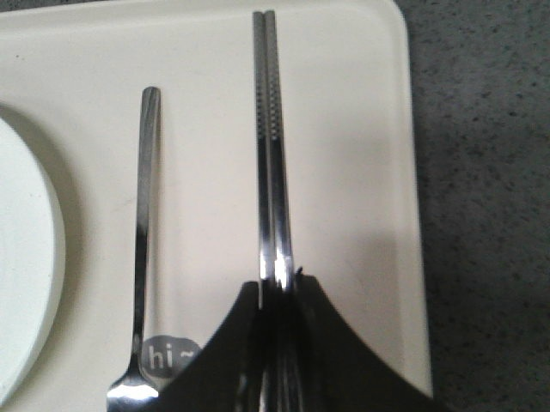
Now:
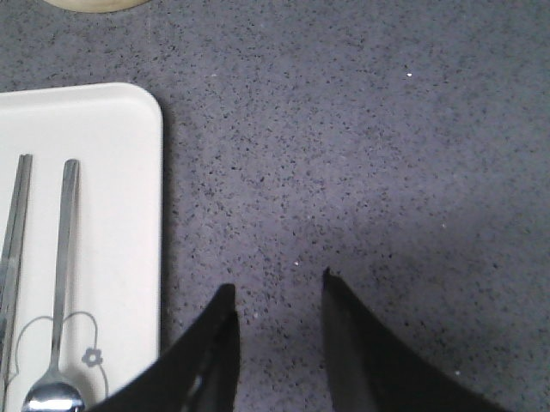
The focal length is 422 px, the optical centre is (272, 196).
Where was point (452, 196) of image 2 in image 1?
out of view
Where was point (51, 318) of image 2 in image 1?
hidden
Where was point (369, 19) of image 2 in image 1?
out of view
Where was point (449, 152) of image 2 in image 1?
out of view
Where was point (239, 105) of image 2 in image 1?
[517, 11]
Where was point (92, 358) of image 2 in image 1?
hidden
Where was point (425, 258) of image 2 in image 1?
out of view
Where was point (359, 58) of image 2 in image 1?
out of view
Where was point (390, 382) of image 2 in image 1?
on the gripper
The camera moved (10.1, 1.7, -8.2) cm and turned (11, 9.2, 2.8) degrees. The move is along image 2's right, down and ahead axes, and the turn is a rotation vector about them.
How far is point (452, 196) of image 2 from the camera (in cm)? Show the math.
Same point in image 1: out of view, so can't triangulate
Depth ≈ 27.8 cm
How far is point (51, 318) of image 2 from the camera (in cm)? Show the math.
Same point in image 1: hidden, so can't triangulate
Depth ≈ 25.6 cm
